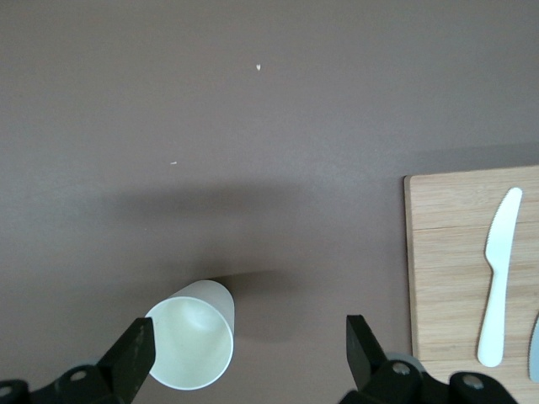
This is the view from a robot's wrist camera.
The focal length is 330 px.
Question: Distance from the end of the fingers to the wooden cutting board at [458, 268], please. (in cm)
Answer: Around 23.8 centimetres

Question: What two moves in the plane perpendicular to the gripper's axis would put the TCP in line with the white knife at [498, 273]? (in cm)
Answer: 22.7 centimetres to the right, 2.3 centimetres down

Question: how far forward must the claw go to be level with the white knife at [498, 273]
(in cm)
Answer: Around 13.7 centimetres

